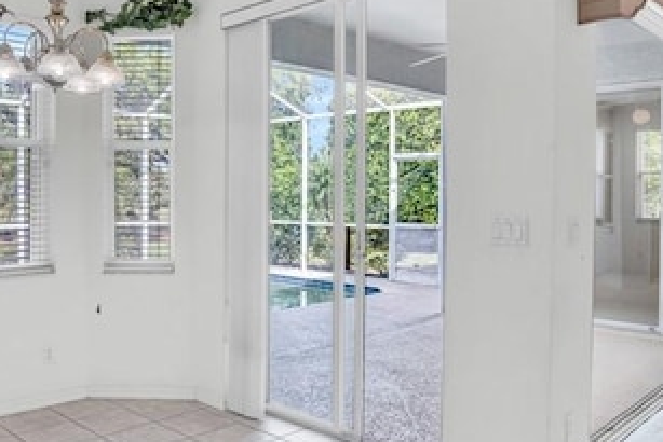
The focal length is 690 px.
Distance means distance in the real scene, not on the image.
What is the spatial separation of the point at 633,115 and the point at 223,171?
4608 mm

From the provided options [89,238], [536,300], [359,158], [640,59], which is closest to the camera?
[536,300]

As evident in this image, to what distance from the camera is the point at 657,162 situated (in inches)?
264

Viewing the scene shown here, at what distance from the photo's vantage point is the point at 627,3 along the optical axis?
2.80 metres

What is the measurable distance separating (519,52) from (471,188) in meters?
0.57

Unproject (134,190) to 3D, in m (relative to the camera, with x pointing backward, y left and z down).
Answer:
(-4.25, 1.24, -0.19)

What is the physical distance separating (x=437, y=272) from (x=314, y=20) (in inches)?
165

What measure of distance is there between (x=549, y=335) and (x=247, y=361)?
1859mm

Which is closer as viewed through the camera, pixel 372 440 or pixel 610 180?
pixel 372 440

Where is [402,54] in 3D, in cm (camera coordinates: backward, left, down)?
(-491, -50, -119)

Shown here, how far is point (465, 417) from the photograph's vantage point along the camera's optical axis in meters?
2.95

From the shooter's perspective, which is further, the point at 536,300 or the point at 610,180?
the point at 610,180

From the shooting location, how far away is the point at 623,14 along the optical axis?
9.20ft

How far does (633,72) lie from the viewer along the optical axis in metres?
6.31

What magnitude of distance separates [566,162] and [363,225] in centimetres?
110

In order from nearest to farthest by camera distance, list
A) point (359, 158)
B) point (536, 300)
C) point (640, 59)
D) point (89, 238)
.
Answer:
point (536, 300) → point (359, 158) → point (89, 238) → point (640, 59)

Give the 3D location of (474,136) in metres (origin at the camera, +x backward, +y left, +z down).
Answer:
(-2.90, -0.58, -0.35)

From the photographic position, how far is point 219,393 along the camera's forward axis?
409cm

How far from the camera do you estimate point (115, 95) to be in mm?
4193

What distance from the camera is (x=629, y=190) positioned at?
7007 mm

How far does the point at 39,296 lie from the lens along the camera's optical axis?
13.2 ft

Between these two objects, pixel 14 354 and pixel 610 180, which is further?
pixel 610 180

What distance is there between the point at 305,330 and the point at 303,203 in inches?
28.5
